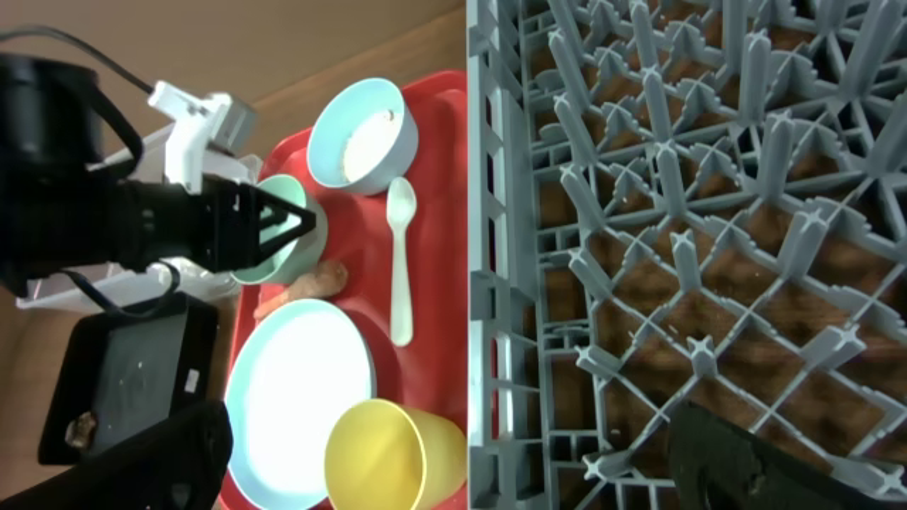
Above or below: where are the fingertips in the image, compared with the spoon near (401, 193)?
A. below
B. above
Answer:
A
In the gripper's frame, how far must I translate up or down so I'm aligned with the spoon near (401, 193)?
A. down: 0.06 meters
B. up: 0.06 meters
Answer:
A
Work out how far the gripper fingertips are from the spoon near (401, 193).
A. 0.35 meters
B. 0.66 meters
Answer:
A
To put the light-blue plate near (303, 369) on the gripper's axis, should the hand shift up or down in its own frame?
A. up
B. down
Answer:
B
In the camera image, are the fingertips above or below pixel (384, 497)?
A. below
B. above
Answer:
B
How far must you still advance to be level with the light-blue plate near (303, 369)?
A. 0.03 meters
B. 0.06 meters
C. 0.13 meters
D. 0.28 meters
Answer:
D
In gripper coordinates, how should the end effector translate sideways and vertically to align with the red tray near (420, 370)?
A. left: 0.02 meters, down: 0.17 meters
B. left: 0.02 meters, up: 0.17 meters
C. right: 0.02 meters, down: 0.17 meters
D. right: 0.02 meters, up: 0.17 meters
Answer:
A
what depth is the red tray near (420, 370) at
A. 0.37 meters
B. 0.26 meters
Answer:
A
